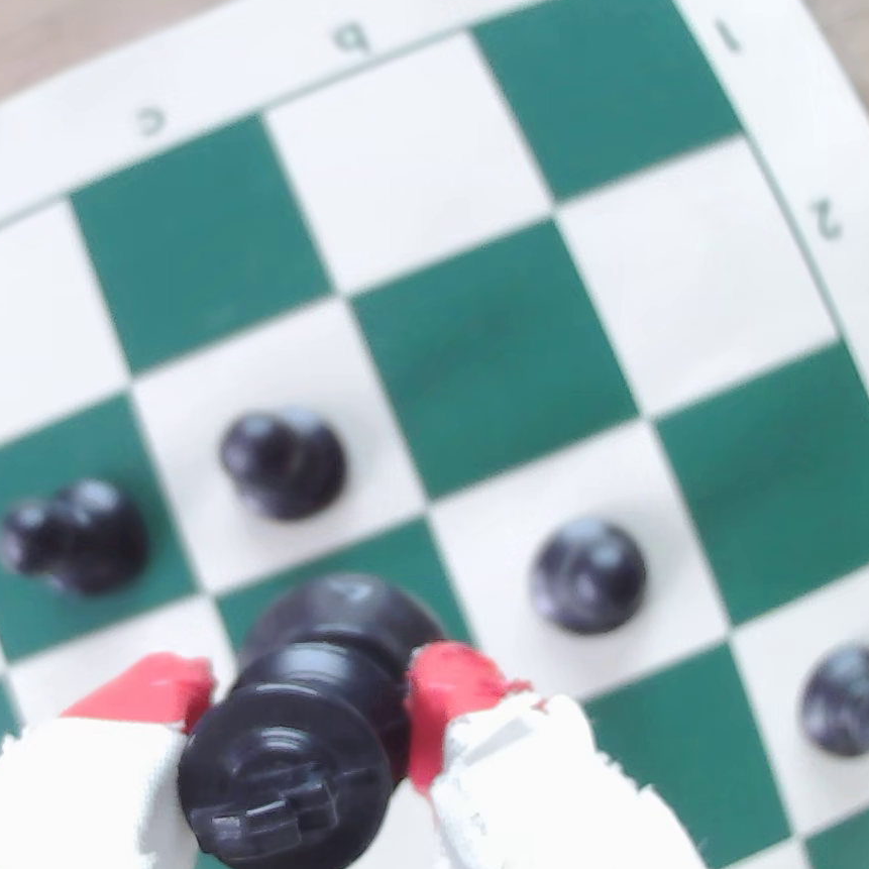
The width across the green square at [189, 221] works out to 1.4 inches.
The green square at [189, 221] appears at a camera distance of 8.1 inches.
